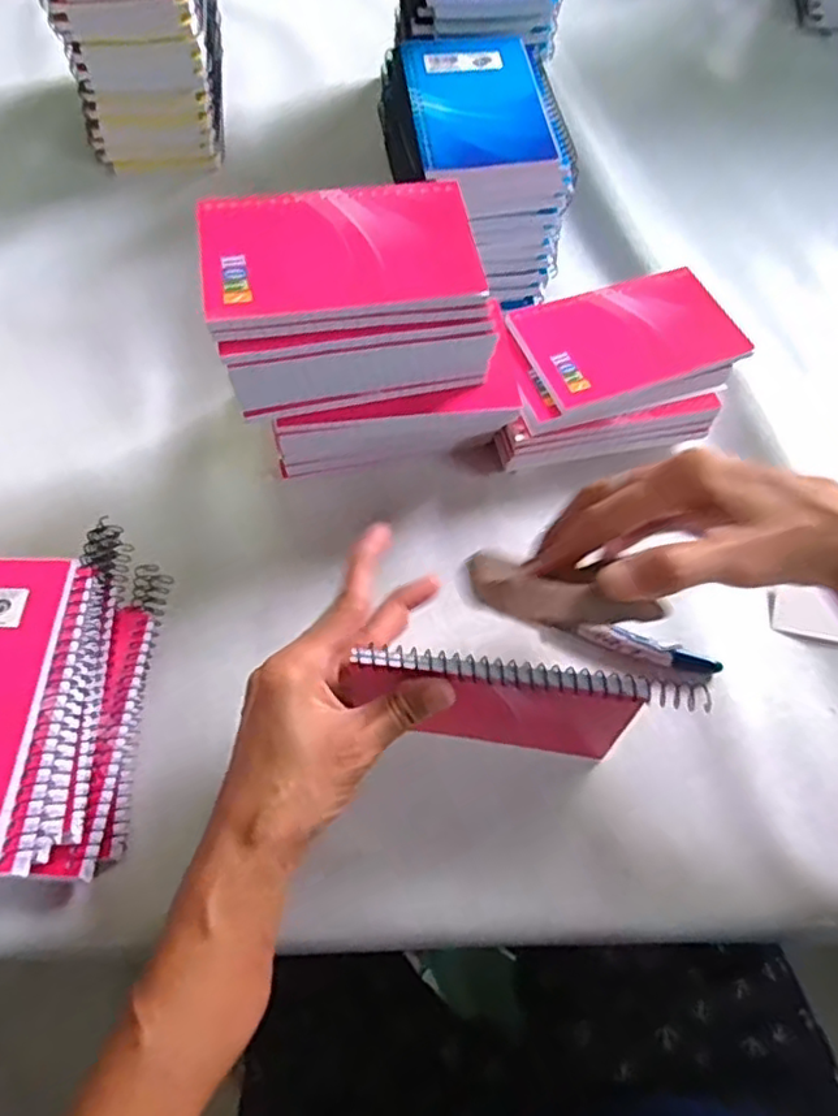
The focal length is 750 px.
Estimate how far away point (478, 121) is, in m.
0.468
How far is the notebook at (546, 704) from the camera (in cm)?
36.5
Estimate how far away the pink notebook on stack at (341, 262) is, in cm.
36.6
